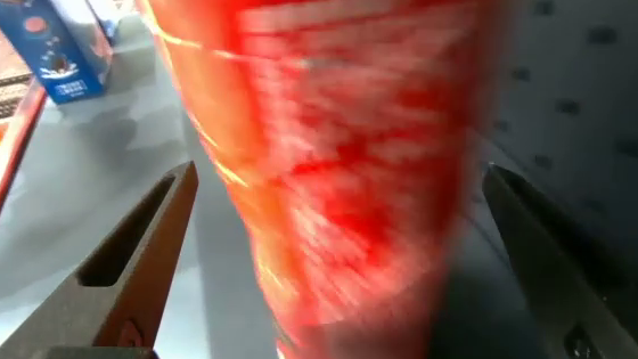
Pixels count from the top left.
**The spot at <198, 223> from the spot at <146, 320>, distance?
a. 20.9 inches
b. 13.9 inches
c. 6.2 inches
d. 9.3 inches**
c. 6.2 inches

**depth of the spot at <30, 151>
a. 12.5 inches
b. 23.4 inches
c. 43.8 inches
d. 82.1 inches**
a. 12.5 inches

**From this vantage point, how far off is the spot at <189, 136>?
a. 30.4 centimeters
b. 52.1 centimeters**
a. 30.4 centimeters

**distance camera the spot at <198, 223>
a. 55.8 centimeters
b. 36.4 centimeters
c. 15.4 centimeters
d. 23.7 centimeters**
d. 23.7 centimeters

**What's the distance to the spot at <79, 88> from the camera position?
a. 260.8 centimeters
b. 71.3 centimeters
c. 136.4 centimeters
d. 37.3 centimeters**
d. 37.3 centimeters

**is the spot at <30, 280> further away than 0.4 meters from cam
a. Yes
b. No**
b. No

